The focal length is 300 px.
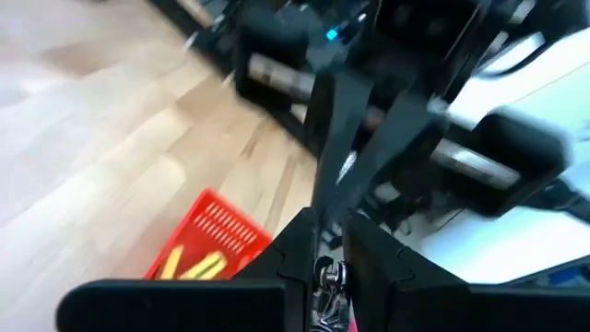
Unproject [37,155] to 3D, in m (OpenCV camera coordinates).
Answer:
(-0.272, -0.014, 0.308)

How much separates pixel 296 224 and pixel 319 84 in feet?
0.40

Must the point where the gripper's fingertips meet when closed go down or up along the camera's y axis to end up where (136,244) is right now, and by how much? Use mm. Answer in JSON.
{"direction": "down", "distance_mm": 66}

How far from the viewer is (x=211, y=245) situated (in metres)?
0.40

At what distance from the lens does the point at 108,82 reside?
0.43m

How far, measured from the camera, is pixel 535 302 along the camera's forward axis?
35 mm

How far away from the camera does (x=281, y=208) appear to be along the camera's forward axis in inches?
22.03

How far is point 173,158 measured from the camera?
43.8cm

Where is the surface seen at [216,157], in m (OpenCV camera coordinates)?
(-0.138, -0.020, 0.506)

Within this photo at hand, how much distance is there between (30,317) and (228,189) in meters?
0.28

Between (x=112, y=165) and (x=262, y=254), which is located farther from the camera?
(x=112, y=165)

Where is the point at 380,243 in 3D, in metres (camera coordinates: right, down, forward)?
(0.021, 0.019, 0.076)

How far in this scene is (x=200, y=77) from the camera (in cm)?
60.0

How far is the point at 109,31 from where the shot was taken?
1.592 feet

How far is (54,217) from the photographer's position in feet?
0.95

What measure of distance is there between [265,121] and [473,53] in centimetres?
56.7

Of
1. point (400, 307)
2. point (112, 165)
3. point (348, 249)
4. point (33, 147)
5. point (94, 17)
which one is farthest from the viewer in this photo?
point (94, 17)

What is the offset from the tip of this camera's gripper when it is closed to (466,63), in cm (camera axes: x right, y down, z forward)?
(8.1, -7.6, 5.0)

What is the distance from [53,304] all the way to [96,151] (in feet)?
0.57

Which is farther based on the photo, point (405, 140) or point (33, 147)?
point (33, 147)

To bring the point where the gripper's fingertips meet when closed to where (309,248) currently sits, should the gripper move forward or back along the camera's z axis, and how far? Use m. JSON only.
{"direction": "back", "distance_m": 0.036}

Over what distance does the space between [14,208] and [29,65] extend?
0.628 feet

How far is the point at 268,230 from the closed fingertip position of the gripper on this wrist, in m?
0.41

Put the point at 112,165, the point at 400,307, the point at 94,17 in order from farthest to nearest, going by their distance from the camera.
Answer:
the point at 94,17
the point at 112,165
the point at 400,307

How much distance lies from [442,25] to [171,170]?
1.241 ft

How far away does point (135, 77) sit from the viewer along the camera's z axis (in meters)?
0.47

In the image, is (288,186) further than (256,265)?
Yes
